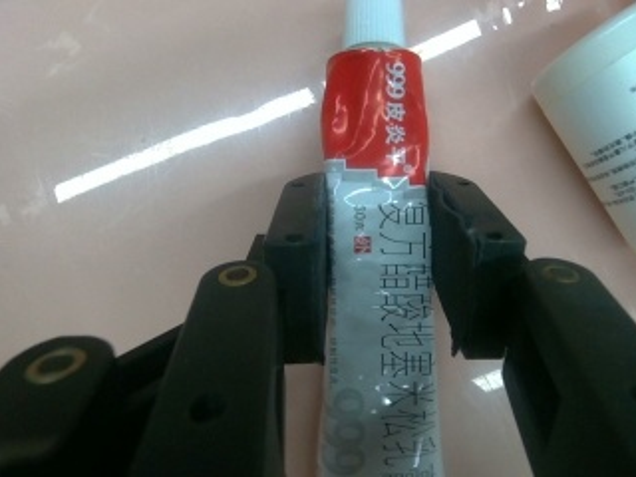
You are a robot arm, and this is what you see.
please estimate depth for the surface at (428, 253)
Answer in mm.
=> Roughly 93 millimetres
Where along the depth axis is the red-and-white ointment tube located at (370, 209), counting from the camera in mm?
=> Roughly 93 millimetres
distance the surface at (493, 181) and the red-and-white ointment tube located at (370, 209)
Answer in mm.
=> Roughly 38 millimetres
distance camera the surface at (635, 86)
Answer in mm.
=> Roughly 78 millimetres
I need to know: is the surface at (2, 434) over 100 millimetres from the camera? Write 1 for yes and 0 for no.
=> 0
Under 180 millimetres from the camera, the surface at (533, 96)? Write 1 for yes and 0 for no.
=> 1
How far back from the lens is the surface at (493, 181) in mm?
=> Roughly 108 millimetres
